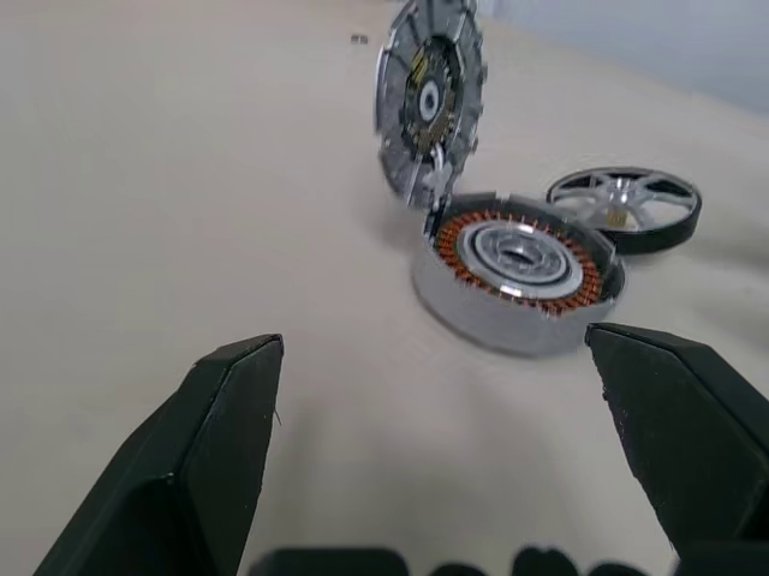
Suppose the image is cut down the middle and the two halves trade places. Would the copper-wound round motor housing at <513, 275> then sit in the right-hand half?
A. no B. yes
A.

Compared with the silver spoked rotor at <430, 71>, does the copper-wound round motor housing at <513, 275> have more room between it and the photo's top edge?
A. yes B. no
A.

